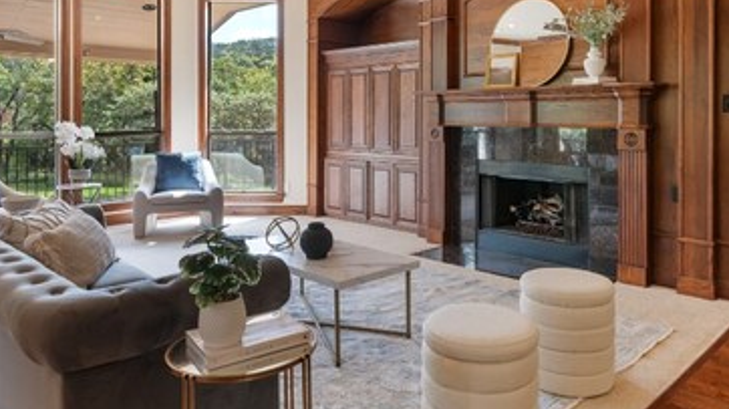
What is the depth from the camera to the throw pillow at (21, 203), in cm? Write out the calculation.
Opposite edges: (1, 204), (41, 204)
Physical size across the line of sight ≈ 32.5 cm
Size in pixels = 41 - 1 = 40 px
Focal length ≈ 610 px
Distance from the camera = focal length * physical size / size in pixels = 610 * 32.5 / 40 = 495.6 cm
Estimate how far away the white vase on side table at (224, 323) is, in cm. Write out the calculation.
Opposite edges: (221, 301), (221, 349)
Physical size across the line of sight ≈ 13.5 cm
Size in pixels = 349 - 301 = 48 px
Distance from the camera = focal length * physical size / size in pixels = 610 * 13.5 / 48 = 171.6 cm
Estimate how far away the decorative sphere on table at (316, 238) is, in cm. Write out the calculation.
Opposite edges: (316, 221), (316, 260)
Physical size across the line of sight ≈ 22.0 cm
Size in pixels = 260 - 221 = 39 px
Distance from the camera = focal length * physical size / size in pixels = 610 * 22.0 / 39 = 344.1 cm
